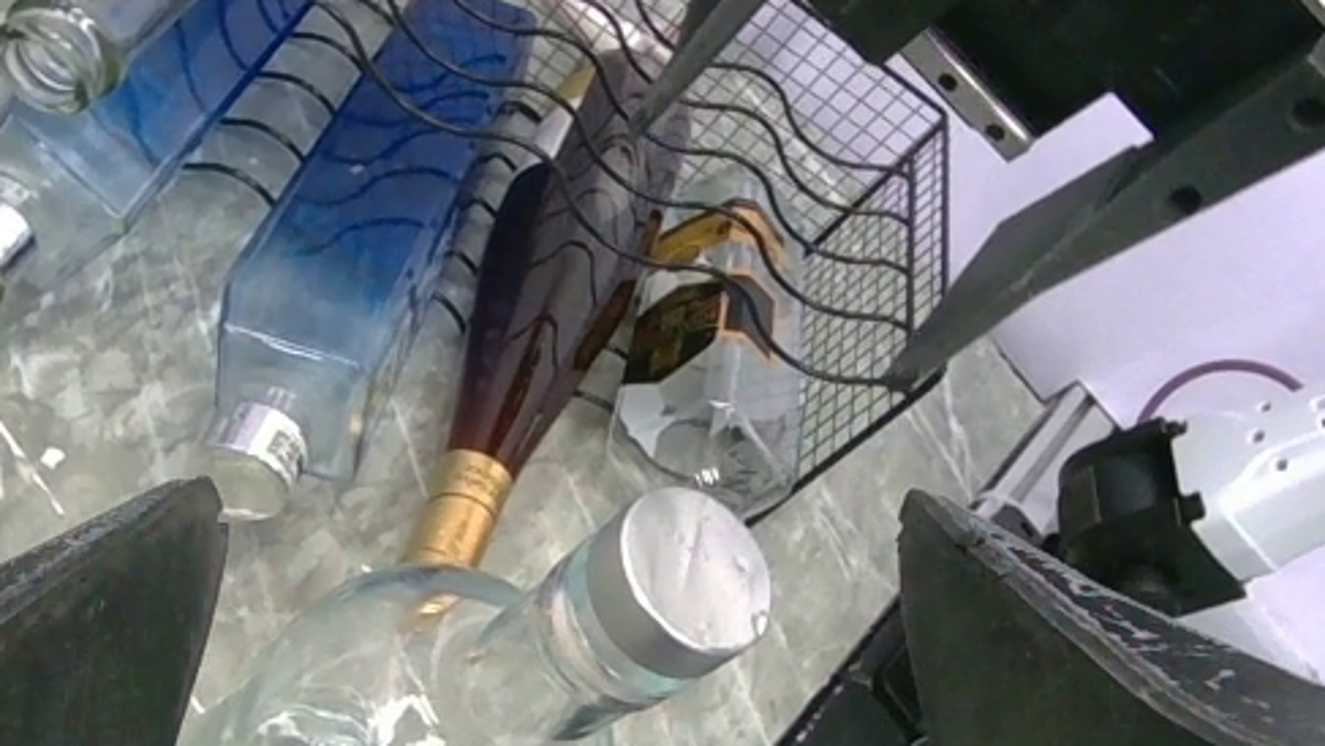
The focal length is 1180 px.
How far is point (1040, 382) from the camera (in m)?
0.876
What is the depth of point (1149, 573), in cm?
52.4
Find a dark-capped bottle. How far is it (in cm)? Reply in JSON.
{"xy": [578, 216], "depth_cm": 52.5}
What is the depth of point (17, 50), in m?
0.309
